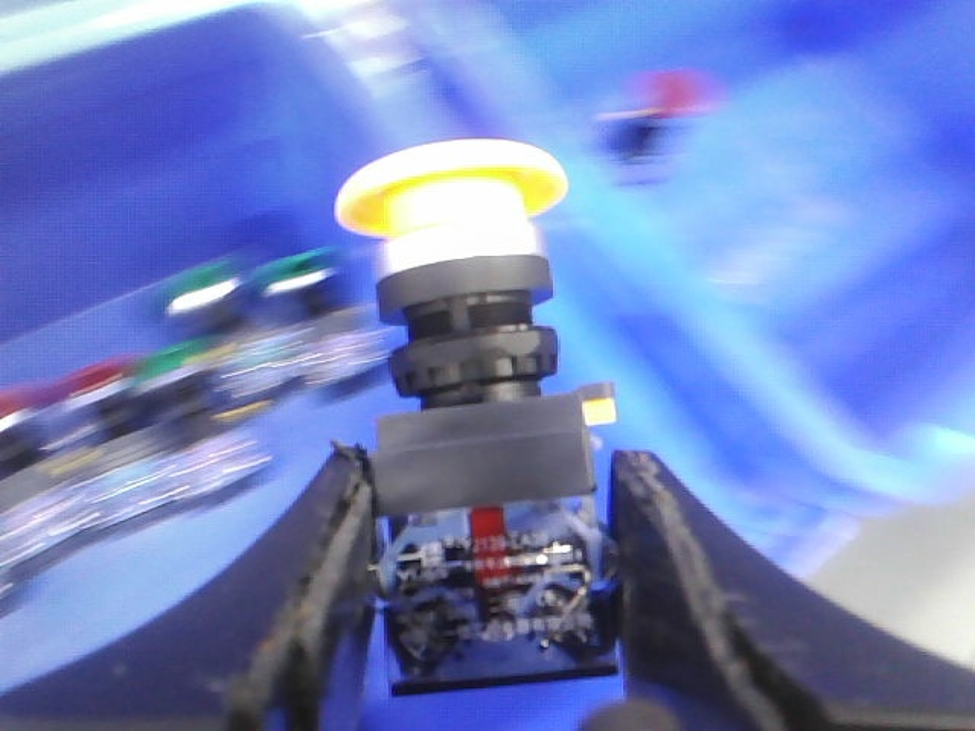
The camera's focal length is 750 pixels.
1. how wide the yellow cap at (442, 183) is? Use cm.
1.2 cm
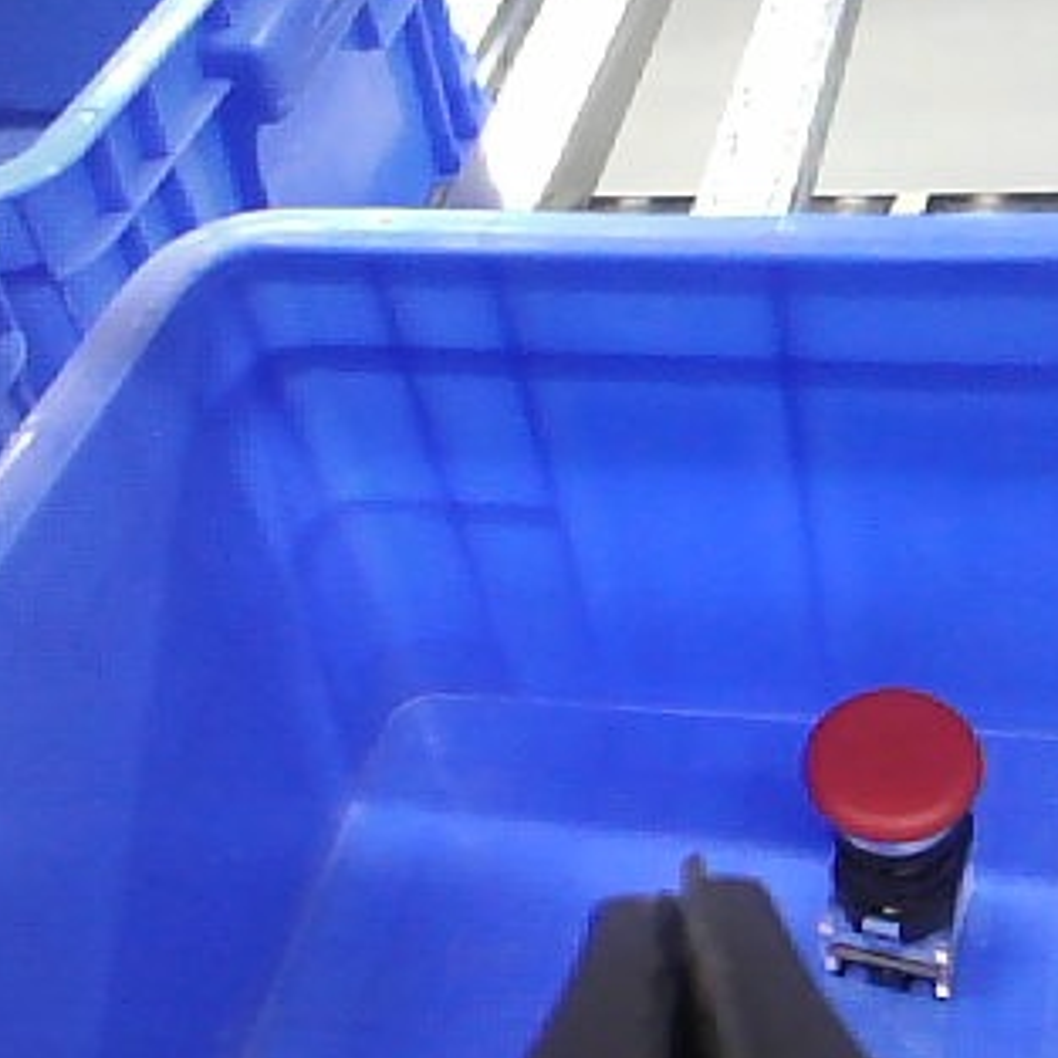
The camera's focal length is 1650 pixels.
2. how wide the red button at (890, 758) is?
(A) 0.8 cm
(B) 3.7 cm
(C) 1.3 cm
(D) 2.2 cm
B
